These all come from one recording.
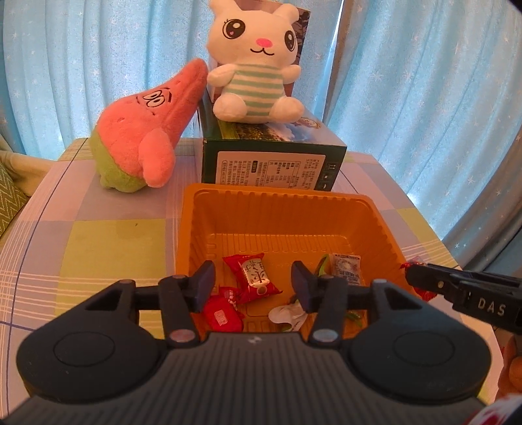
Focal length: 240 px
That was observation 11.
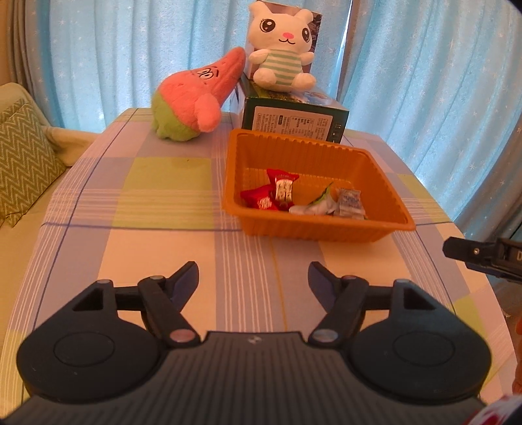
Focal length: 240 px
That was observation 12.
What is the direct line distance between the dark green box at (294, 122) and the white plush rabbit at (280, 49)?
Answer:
13.8 centimeters.
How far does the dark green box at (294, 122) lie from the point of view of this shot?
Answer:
42.1 centimeters.
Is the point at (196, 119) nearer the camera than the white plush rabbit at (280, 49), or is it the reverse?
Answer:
The white plush rabbit at (280, 49).
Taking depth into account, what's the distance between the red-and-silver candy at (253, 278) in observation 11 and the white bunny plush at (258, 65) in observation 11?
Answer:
24.1 centimeters.
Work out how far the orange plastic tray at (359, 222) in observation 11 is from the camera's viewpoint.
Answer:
34.2 centimeters.
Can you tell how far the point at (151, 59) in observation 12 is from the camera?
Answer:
64.5 centimeters.
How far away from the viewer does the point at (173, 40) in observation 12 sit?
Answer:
59.5 centimeters.
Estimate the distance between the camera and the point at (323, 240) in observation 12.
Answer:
34.0 centimeters.
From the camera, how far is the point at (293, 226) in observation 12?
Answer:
29.8 centimeters.
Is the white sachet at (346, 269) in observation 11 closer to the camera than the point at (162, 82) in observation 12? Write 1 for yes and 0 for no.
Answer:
1
